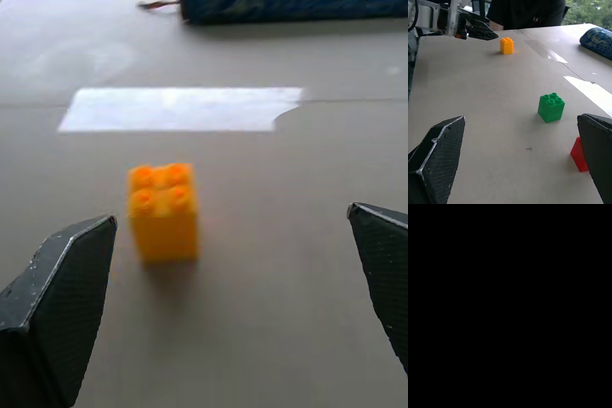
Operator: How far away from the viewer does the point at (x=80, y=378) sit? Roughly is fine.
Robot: Roughly 7cm
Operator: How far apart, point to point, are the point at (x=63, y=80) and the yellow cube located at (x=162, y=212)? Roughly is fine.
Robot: Roughly 23cm
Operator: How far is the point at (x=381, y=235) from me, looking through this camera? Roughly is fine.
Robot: Roughly 8cm
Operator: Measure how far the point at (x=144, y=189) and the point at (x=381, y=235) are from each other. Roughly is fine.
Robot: Roughly 10cm
